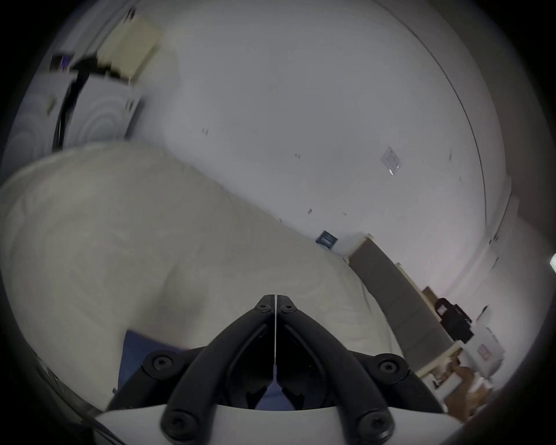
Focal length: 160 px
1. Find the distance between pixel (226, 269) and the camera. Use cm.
51.9 centimetres.
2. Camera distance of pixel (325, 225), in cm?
134.3 centimetres.
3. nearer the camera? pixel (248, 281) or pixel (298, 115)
Pixel (248, 281).
